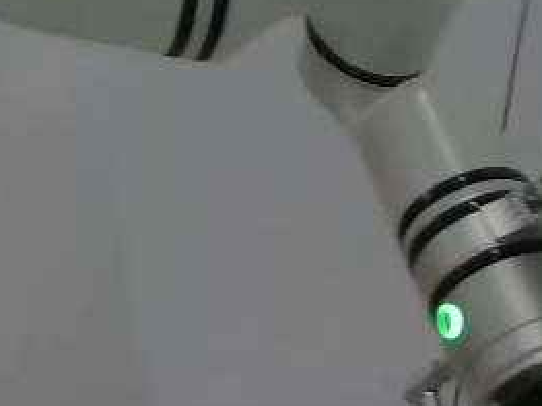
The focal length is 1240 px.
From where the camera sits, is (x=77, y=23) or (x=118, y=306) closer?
(x=77, y=23)

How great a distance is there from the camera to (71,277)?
83.7cm

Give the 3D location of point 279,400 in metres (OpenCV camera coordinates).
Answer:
(0.005, 0.134, 0.841)

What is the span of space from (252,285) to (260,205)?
0.055 metres

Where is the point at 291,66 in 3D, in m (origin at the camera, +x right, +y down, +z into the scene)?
(0.013, -0.086, 0.802)

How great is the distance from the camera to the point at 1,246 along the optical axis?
83.8 cm

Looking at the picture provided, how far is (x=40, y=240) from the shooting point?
835mm

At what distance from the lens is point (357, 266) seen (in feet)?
2.693

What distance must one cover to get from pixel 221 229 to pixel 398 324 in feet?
0.438

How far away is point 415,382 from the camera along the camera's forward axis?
825mm

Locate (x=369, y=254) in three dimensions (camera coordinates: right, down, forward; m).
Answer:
(0.065, 0.034, 0.819)

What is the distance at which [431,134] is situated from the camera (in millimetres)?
513

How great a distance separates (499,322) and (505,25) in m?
0.358

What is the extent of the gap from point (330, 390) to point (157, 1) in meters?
0.446

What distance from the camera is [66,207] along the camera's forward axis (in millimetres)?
829

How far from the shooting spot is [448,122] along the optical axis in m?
0.516

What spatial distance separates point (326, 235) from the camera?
0.819 meters

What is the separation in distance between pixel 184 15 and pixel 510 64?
386 millimetres

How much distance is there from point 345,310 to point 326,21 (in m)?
0.358

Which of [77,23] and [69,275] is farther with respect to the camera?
[69,275]
